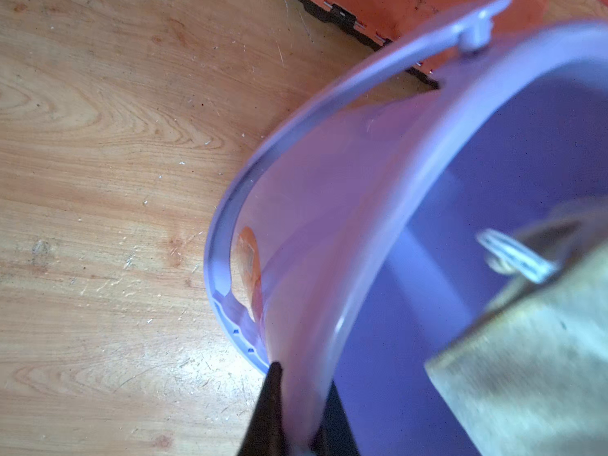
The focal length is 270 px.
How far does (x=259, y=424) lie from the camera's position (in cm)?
6.3

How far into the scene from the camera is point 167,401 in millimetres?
257

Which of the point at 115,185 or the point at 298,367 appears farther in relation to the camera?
the point at 115,185

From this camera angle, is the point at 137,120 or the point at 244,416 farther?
the point at 244,416

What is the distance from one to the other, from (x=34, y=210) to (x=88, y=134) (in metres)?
0.072

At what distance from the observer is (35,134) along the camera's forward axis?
214mm

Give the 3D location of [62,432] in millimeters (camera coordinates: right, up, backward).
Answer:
(-207, -164, -234)

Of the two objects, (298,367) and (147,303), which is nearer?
(298,367)

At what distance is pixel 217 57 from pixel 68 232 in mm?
194

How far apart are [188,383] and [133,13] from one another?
314 mm

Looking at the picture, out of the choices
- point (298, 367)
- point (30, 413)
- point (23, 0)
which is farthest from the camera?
point (30, 413)

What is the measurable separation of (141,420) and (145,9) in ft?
1.125

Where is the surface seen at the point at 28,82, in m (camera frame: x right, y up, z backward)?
(-0.219, 0.108, -0.210)

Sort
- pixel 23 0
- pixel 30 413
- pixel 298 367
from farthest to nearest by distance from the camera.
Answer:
1. pixel 30 413
2. pixel 23 0
3. pixel 298 367

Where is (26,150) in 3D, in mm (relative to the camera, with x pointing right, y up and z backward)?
(-223, 58, -213)

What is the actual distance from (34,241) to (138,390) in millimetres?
149

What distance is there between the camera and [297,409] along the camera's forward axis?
2.63 inches

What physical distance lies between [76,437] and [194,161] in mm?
248

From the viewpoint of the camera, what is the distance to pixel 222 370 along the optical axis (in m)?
0.270

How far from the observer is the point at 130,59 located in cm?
23.0

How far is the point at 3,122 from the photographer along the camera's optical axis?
207 millimetres

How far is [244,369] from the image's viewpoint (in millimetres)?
276

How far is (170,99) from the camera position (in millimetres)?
241
